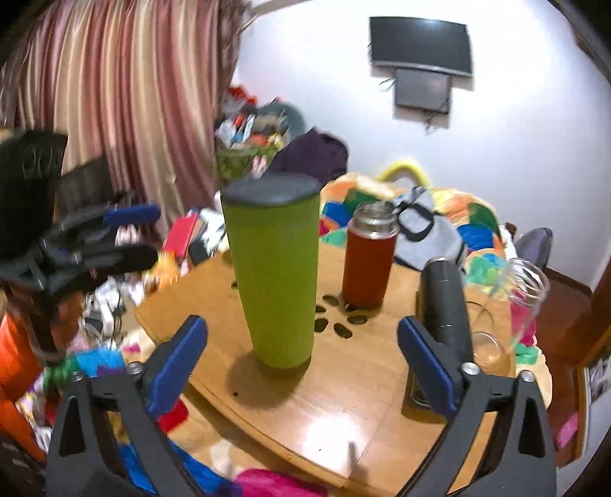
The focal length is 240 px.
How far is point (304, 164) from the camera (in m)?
1.03
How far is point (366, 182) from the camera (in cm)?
98.0
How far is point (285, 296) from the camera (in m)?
0.16
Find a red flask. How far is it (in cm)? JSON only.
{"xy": [368, 256], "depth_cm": 26.1}
